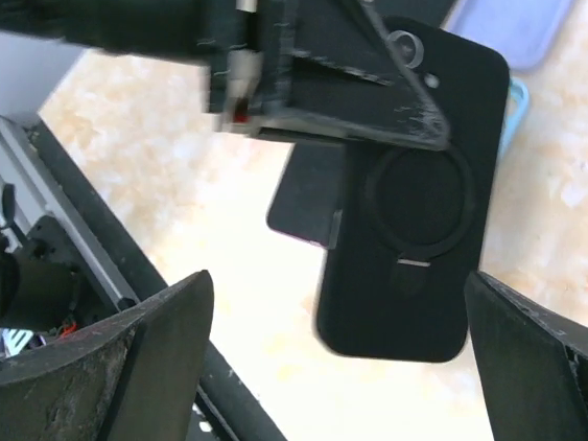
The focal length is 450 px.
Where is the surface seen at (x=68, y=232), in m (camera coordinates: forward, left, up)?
(0.484, 0.224, -0.012)

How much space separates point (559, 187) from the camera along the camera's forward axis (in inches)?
10.49

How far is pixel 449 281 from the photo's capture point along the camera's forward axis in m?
0.196

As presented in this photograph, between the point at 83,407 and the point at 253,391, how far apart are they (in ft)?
0.891

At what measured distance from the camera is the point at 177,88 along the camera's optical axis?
476mm

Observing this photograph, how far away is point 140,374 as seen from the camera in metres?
0.100

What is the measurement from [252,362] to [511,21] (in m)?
0.315

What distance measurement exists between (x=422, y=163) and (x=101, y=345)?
14.5 centimetres

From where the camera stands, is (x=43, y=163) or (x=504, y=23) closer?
(x=504, y=23)

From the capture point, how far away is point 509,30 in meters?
0.309

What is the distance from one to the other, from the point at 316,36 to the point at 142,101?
37.1cm

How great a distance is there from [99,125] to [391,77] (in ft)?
1.391

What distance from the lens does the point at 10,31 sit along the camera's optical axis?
0.553 feet

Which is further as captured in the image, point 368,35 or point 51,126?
point 51,126

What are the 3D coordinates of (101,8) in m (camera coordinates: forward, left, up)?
(0.156, 0.062, 0.069)

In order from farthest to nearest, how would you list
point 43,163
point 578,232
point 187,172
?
point 43,163
point 187,172
point 578,232

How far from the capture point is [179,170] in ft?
1.440

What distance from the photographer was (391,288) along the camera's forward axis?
0.624 ft

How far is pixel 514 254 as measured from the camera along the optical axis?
269mm

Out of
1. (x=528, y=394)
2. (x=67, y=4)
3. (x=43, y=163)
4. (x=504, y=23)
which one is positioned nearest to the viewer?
(x=528, y=394)

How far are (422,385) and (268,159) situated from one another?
217mm

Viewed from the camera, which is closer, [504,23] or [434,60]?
[434,60]

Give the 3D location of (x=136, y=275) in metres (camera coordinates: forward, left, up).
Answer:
(0.430, 0.141, -0.050)
